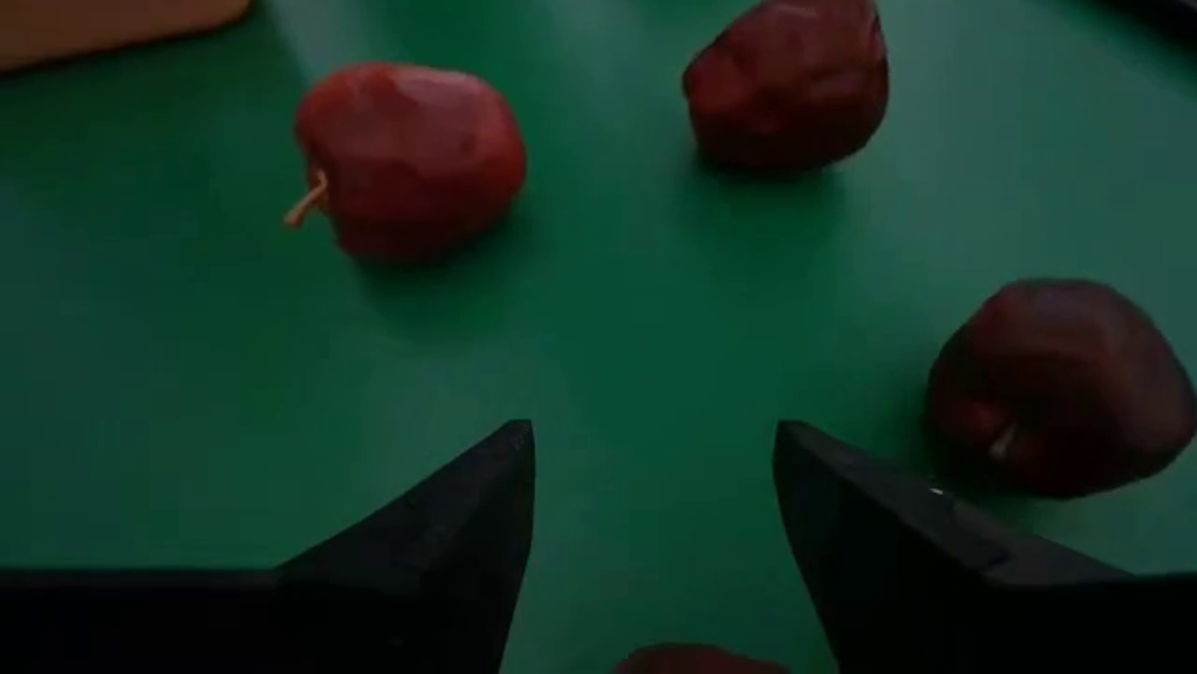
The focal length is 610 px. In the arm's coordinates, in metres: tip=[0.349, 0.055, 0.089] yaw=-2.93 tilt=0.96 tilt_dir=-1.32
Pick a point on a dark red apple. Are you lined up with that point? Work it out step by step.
Dark red apple: at (1061, 403)
Where the gripper would land if lowered vertically: (655, 573)
Gap right in the image: about 0.112 m
Gap up in the image: about 0.032 m
Image right, in the arm's axes = (cos(yaw), sin(yaw)) = (cos(-2.93), sin(-2.93)) = (-0.978, -0.210)
Image up, in the arm's axes = (-sin(yaw), cos(yaw)) = (0.210, -0.978)
Move = gap right * image right + gap up * image up = 0.112 * (-0.978, -0.210) + 0.032 * (0.210, -0.978) = (-0.103, -0.055) m
Goal = tip + move = (0.349, 0.055) + (-0.103, -0.055) = (0.246, 0.000) m
Distance to move = sqrt((-0.103)^2 + (-0.055)^2) = 0.117 m
Lined up (within 0.02 m)? 0.117 >= 0.02, so no
